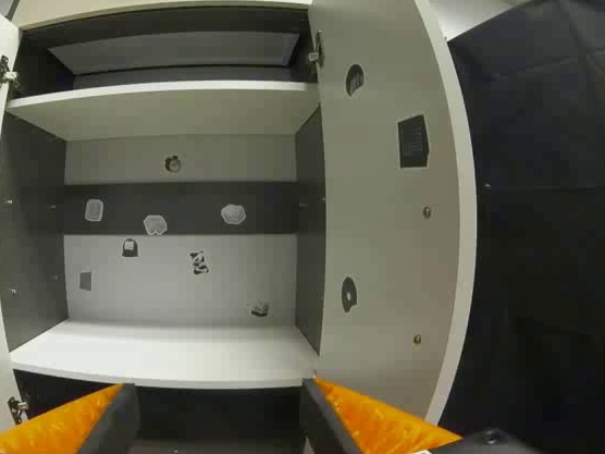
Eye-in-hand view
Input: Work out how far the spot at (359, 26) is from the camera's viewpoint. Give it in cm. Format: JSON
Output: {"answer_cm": 29.4}
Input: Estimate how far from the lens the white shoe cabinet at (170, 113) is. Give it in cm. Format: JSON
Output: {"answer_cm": 50.6}
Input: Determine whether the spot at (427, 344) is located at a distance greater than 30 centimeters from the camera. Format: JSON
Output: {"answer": false}
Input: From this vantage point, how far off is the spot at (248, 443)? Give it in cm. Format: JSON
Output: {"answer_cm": 48.6}
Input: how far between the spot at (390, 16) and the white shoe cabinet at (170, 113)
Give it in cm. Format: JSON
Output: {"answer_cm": 39.9}
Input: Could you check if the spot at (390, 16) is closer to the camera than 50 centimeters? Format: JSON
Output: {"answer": true}
